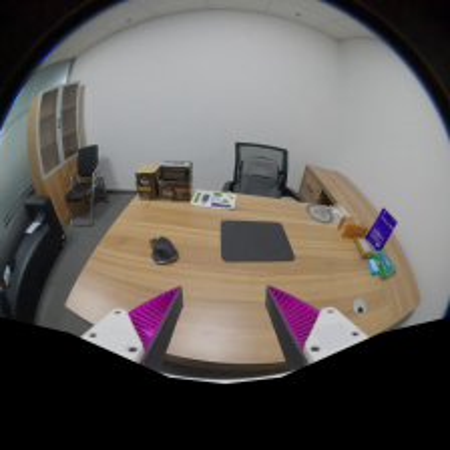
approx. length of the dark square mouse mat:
251 millimeters
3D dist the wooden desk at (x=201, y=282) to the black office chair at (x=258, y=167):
943 millimeters
